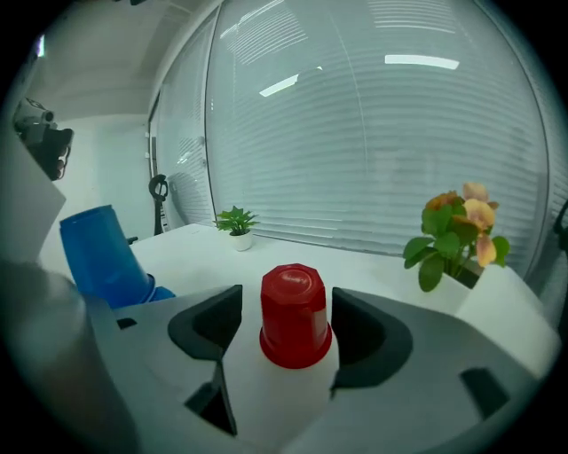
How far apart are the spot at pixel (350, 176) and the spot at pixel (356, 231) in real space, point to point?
0.119 m
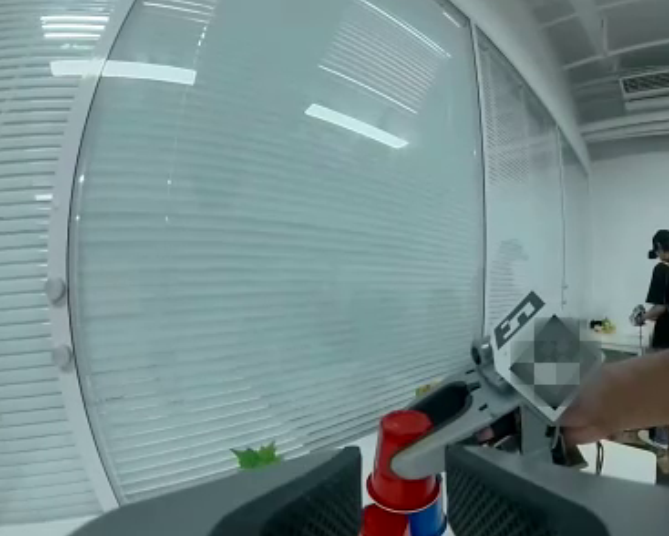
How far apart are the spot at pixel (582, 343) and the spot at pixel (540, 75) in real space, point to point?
2.083 m
